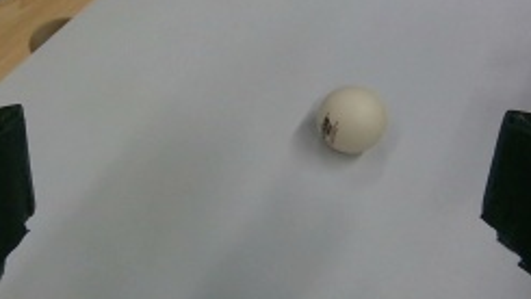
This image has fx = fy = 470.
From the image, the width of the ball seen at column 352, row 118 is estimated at 41 millimeters.
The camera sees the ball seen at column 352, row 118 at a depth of 265 millimeters.
